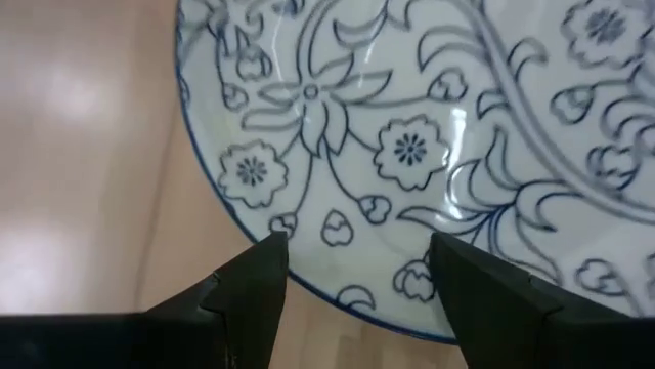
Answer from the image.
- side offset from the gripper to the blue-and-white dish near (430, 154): right: 24 mm
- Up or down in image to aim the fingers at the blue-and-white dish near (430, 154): up
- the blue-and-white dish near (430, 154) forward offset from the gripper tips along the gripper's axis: 13 mm
